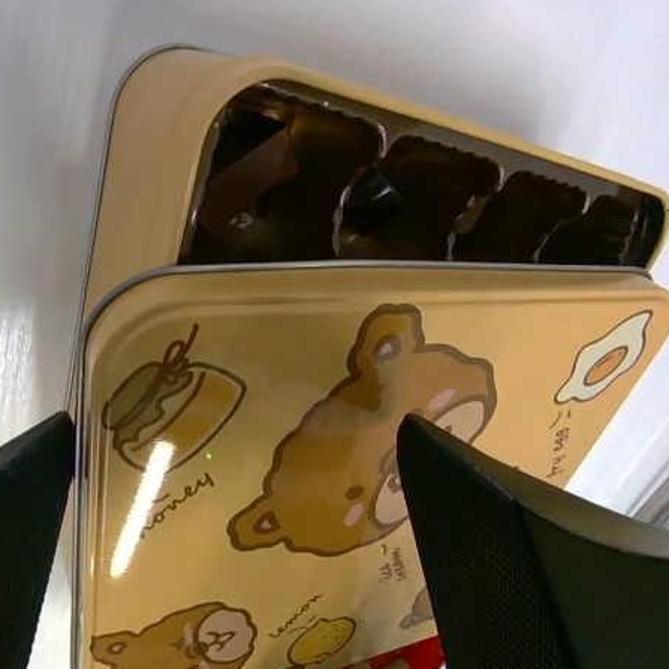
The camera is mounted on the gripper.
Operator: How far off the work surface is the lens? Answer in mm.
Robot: The lens's height over the work surface is 168 mm.
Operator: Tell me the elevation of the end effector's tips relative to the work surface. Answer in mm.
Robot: To bring its tips level with the work surface, the hand must descend 61 mm.
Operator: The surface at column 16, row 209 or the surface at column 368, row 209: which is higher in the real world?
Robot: Of the surface at column 16, row 209 and the surface at column 368, row 209, the surface at column 368, row 209 is higher.
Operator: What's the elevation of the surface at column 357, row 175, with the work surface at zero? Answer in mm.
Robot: Measured up from the work surface, the surface at column 357, row 175 is at 44 mm.
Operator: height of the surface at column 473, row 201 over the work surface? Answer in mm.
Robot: Relative to the work surface, the height of the surface at column 473, row 201 is 44 mm.
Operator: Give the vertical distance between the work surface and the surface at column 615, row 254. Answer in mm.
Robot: Relative to the work surface, the height of the surface at column 615, row 254 is 49 mm.
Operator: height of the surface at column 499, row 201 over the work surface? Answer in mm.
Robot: The surface at column 499, row 201 is 44 mm above the work surface.
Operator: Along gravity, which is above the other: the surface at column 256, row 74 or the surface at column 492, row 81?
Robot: The one that's higher is the surface at column 256, row 74.
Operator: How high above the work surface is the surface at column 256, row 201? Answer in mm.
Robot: The surface at column 256, row 201 is 36 mm above the work surface.
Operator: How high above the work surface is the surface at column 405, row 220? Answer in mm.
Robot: Measured up from the work surface, the surface at column 405, row 220 is at 38 mm.
